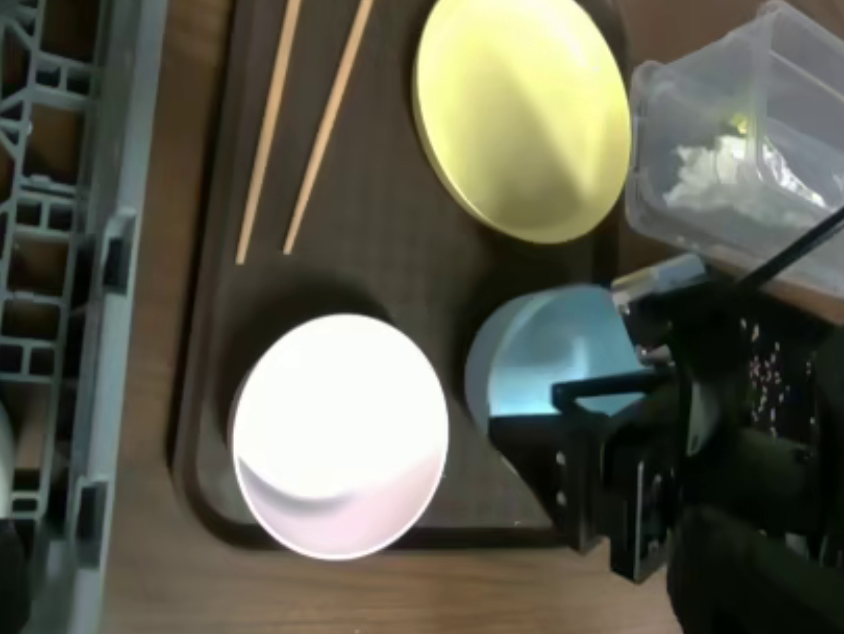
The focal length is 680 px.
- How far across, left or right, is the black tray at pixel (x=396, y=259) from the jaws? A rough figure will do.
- 4 cm to the right
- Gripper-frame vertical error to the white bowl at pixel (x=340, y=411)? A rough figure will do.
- 15 cm down
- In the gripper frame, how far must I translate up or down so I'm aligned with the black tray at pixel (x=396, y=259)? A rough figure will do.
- 8 cm down
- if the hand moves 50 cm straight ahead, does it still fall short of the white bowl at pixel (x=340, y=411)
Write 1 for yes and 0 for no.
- 0
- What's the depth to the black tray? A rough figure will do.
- 41 cm
